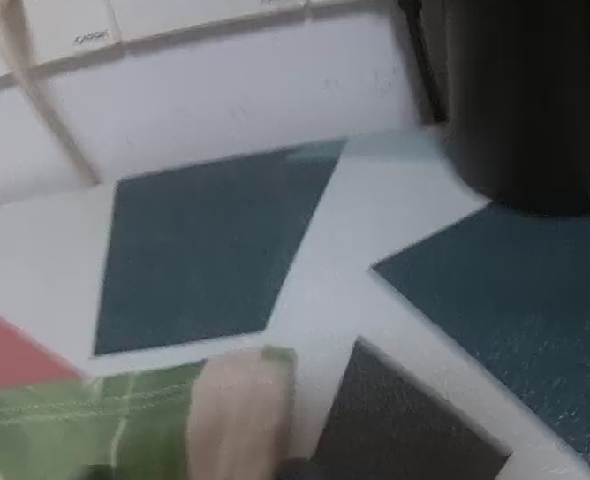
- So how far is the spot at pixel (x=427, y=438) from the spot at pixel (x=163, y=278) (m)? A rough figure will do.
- 0.12 meters
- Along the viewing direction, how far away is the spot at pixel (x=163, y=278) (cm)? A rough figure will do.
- 25 centimeters
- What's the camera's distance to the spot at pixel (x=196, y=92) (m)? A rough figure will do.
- 0.31 meters
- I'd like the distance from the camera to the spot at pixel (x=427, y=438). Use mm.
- 180 millimeters
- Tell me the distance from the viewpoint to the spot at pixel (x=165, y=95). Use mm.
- 313 millimeters
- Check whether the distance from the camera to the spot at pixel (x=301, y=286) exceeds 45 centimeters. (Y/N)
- N
